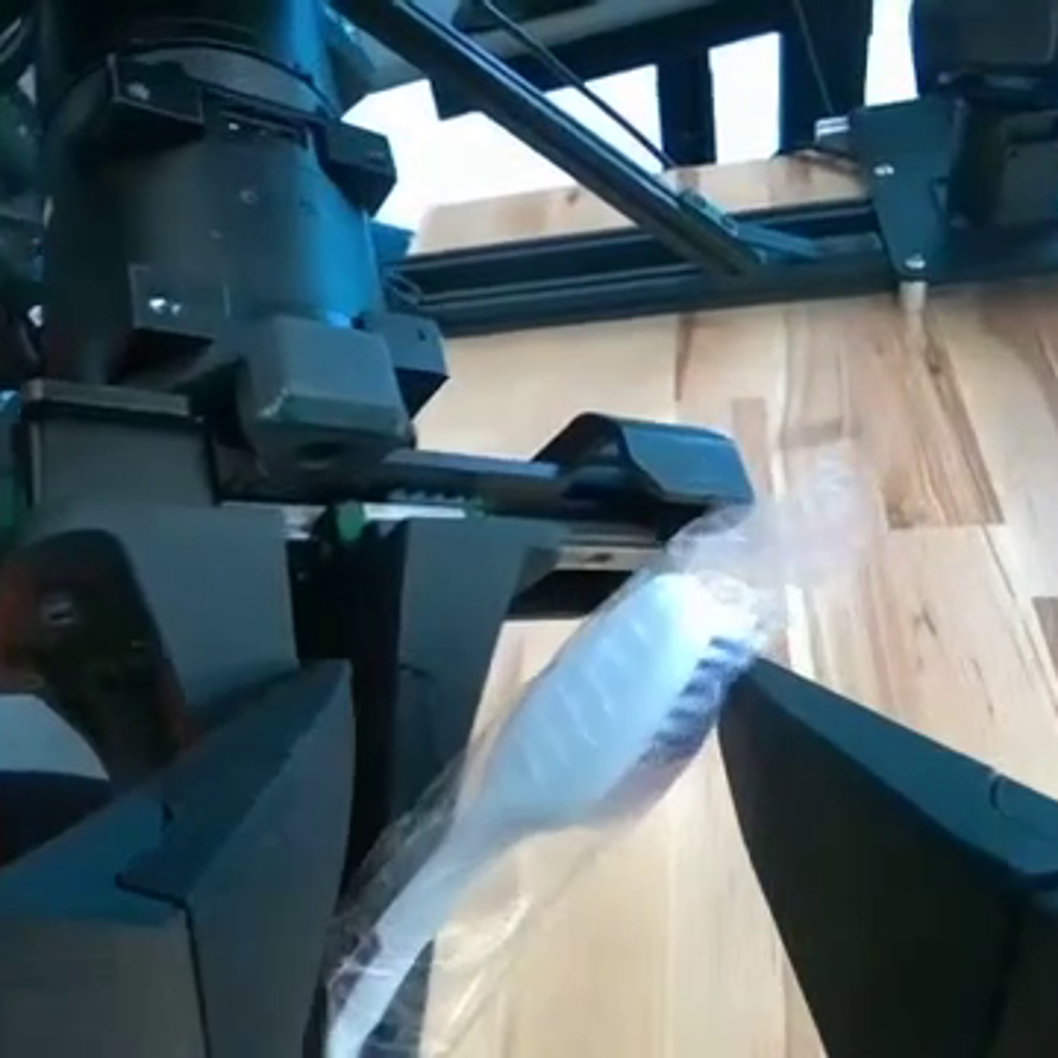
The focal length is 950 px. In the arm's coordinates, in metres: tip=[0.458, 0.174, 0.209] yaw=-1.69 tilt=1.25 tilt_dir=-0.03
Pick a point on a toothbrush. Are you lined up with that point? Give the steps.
Toothbrush: pixel (603, 733)
Where the gripper would land if it went straight down: (554, 687)
Offset right in the image ≈ 0.005 m
Offset up in the image ≈ -0.008 m
Image right, in the arm's axes = (cos(yaw), sin(yaw)) = (cos(-1.69), sin(-1.69)) = (-0.119, -0.993)
Image up, in the arm's axes = (-sin(yaw), cos(yaw)) = (0.993, -0.119)
Move = offset right · image right + offset up · image up = 0.005 · (-0.119, -0.993) + (-0.008) · (0.993, -0.119) = (-0.009, -0.004) m
Goal = tip + move = (0.458, 0.174) + (-0.009, -0.004) = (0.449, 0.170) m
Distance to move = √((-0.009)² + (-0.004)²) = 0.010 m
Lined up (within 0.02 m)? 0.010 < 0.02, so yes
